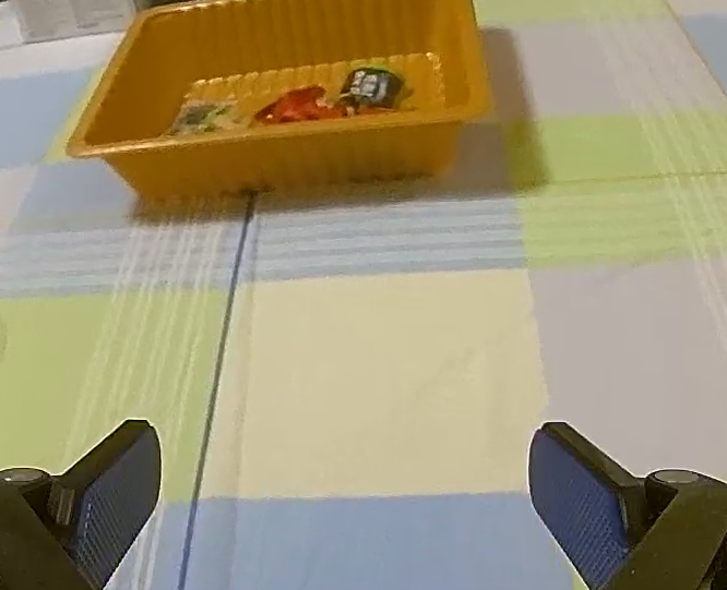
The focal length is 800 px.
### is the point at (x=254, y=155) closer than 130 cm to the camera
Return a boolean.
true

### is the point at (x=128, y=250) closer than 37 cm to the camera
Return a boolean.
false

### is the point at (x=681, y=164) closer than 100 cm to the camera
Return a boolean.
true

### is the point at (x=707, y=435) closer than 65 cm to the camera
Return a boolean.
true

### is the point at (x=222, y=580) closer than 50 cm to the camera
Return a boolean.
true

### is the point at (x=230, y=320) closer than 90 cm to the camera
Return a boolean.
true

